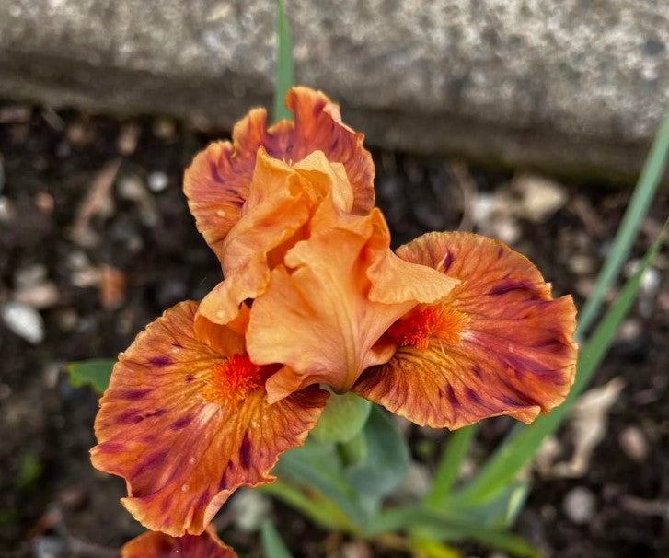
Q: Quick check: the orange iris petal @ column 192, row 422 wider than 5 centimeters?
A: no
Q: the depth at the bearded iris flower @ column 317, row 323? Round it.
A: 19 centimeters
